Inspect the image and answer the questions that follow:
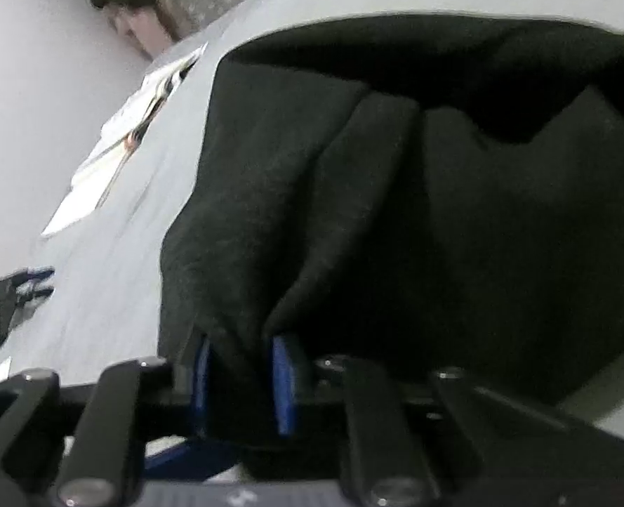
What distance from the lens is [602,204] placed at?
15.0 cm

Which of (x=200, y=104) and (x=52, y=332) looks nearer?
(x=52, y=332)

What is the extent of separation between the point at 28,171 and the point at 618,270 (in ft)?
6.87

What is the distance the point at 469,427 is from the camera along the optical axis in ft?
0.24

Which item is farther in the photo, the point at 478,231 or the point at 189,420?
the point at 478,231

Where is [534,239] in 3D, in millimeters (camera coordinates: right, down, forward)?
(69, -3, 151)

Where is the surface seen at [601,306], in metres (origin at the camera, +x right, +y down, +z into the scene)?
(0.100, 0.019, 0.160)

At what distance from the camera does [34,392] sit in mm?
78

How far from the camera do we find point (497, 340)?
0.16 m

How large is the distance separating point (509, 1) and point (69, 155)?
1982 millimetres

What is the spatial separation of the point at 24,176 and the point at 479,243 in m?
2.05

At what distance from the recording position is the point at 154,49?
234.6cm

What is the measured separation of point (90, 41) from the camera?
220.6cm

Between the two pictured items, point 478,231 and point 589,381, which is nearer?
point 478,231

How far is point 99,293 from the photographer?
66.6 centimetres

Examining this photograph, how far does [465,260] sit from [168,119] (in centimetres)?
103.4

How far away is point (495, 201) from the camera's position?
0.15 m

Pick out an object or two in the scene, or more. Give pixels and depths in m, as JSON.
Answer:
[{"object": "black garment", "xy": [476, 188], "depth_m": 0.149}, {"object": "black clamp", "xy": [5, 293], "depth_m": 0.837}]
